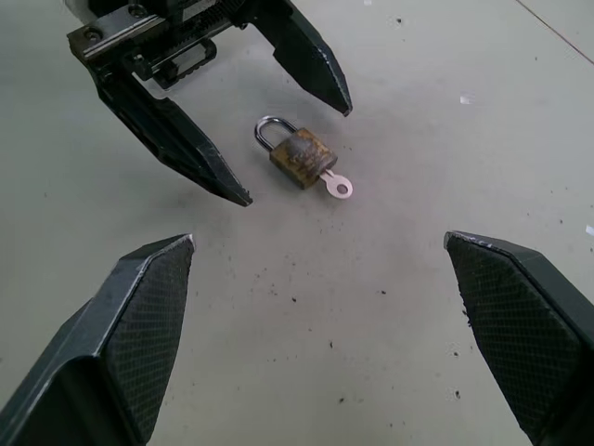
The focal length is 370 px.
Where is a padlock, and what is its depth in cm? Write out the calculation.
Position in the image: (302, 155)
Opposite edges: (288, 176), (320, 140)
Apparent size = sqrt((320 - 288)^2 + (176 - 140)^2) = 48 px
Physical size ≈ 2.4 cm
Distance = focal length * physical size / apparent size = 370 * 2.4 / 48 = 18.5 cm
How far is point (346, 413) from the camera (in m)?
0.130
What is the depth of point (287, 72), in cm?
19.5
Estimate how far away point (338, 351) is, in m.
0.145
